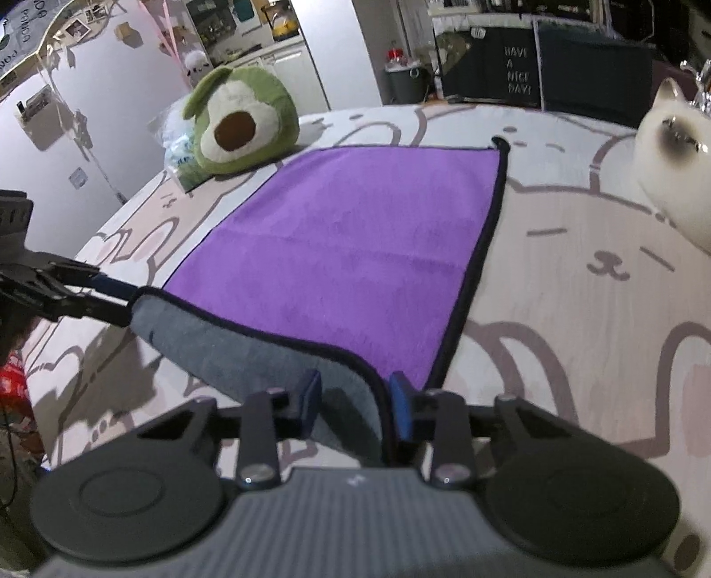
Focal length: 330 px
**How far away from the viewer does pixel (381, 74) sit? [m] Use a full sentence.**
Measured from the camera, pixel (381, 74) is 1.801m away.

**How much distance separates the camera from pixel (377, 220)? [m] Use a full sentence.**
Pixel (377, 220) lies at roughly 0.284m from the camera.

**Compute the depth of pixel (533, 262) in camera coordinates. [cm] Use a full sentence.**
The z-distance from the camera to pixel (533, 262) is 21.3cm.

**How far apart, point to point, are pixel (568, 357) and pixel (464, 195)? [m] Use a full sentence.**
As the crow flies, pixel (568, 357) to pixel (464, 195) is 0.174m.

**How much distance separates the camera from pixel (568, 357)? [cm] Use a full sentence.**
In this image, the depth of pixel (568, 357) is roughly 16.2cm.

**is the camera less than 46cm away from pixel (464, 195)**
yes

